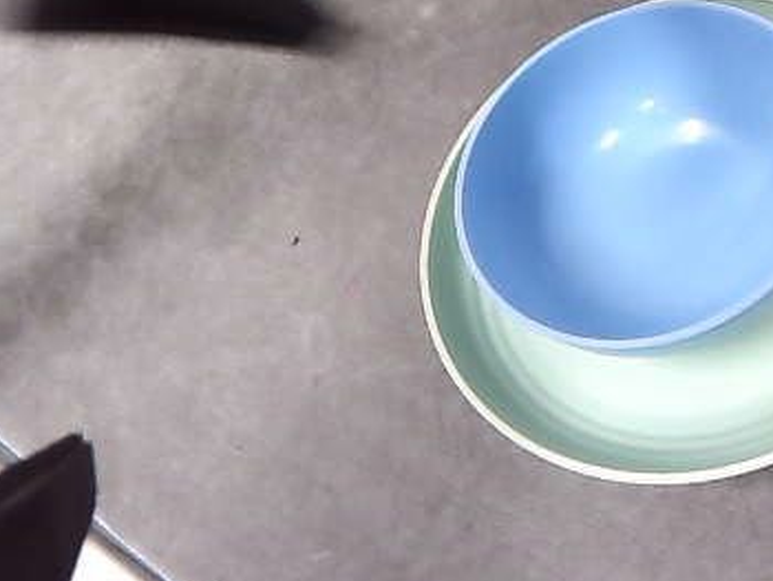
the green plate at pixel (718,405) forward distance from tips along the tool axis: 19.7 centimetres
tool tip to the blue bowl at pixel (650,171) along axis: 28.0 centimetres
hand lateral shift for the green plate at pixel (718,405): right by 9.0 centimetres
the blue bowl at pixel (650,171) sideways distance from gripper: right by 7.7 centimetres
